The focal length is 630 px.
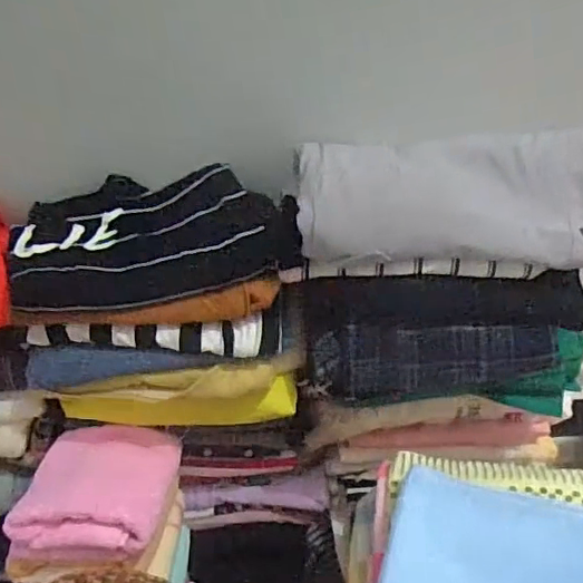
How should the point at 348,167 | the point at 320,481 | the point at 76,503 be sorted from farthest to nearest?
1. the point at 320,481
2. the point at 348,167
3. the point at 76,503

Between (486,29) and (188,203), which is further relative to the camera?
(486,29)

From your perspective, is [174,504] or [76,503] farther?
[174,504]

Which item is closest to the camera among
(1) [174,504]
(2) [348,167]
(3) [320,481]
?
(2) [348,167]

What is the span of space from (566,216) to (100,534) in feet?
1.57

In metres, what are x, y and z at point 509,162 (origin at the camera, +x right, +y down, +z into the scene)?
(0.192, -0.113, 0.570)

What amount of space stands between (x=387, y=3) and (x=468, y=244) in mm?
255

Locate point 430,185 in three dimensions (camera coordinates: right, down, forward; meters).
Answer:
(0.120, -0.091, 0.554)

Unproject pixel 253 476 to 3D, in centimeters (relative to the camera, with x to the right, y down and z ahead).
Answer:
(-4.4, 21.6, 72.2)

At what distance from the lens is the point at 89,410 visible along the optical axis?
622 millimetres

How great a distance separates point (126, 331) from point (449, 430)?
0.38 m

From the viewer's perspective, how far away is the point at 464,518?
515 mm

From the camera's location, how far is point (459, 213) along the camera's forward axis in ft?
1.82

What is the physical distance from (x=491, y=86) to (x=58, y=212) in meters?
0.46

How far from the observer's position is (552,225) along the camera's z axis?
1.827 ft

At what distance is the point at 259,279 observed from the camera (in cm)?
56.7

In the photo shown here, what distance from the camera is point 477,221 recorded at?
1.824 ft

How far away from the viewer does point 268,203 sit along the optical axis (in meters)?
0.57

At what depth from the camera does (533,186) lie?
56.0cm

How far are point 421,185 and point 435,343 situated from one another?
14.4 cm

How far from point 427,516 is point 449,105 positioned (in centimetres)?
41.8

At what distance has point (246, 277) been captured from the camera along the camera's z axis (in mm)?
566
